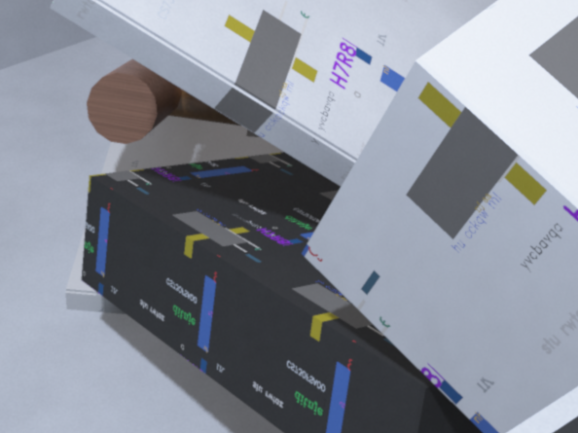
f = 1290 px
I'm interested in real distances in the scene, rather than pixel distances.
The vector from the spot at (x=17, y=119) to the spot at (x=93, y=239) has a length of 16.1cm.
The vector from the spot at (x=428, y=261) to the spot at (x=550, y=154) has a length of 4.5cm.
The vector from the spot at (x=190, y=209) to the spot at (x=554, y=384) has a length of 16.3cm.
How much farther the spot at (x=190, y=209) is than the spot at (x=554, y=384) from the camera: 13.1cm.
The spot at (x=428, y=261) is at a depth of 28.7cm.
The depth at the spot at (x=550, y=154) is 25.3cm.
